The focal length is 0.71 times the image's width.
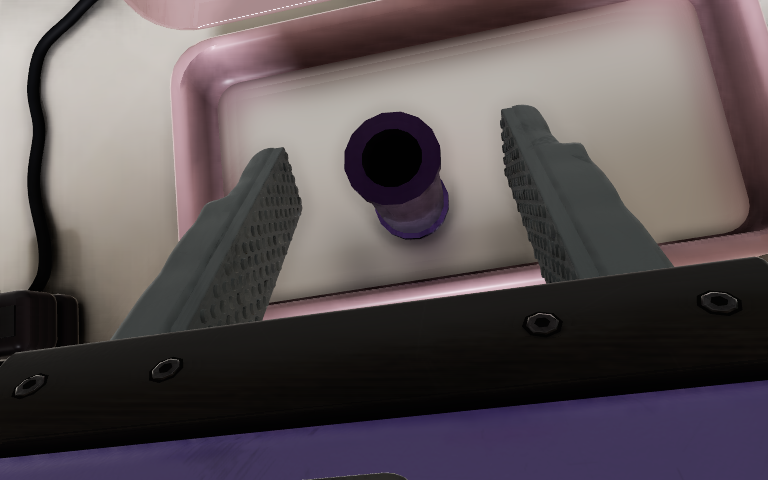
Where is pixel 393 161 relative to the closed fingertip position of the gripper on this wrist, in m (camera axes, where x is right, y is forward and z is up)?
(0.000, 0.026, 0.004)

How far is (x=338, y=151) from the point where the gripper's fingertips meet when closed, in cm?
6.9

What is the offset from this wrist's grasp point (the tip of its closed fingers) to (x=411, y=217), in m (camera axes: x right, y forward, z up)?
(0.006, 0.019, -0.018)

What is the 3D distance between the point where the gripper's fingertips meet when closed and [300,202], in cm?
3.6

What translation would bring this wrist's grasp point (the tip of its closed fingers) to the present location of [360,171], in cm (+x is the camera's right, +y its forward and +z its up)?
(-1.2, -0.5, -0.4)

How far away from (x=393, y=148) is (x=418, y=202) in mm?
24

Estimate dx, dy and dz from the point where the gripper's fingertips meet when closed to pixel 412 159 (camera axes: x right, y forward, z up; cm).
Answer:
(0.7, 2.3, 0.4)

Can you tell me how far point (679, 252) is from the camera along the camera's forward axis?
0.634 feet

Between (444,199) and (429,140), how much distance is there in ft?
0.188

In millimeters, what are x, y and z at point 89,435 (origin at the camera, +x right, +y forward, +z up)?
(-36, 67, -24)

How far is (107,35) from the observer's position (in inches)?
12.45

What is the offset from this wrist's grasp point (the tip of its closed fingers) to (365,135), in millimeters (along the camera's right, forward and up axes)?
(-10, -3, 8)

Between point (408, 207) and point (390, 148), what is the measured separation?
2.4 cm

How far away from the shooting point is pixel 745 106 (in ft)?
0.701

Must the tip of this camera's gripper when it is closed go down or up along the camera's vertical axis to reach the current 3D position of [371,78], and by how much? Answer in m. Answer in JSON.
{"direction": "up", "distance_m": 0.048}

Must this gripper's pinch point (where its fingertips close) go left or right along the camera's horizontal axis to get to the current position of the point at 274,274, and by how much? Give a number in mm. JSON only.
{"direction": "left", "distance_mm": 35}

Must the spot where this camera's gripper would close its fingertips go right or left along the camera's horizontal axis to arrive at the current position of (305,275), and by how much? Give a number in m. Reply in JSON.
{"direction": "left", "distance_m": 0.038}

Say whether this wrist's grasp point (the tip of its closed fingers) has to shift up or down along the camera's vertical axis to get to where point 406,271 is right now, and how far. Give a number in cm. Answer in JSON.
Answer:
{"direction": "down", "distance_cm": 4.0}

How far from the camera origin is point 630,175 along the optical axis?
0.224 m

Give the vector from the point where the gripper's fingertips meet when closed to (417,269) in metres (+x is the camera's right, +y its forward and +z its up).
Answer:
(0.010, 0.048, -0.039)
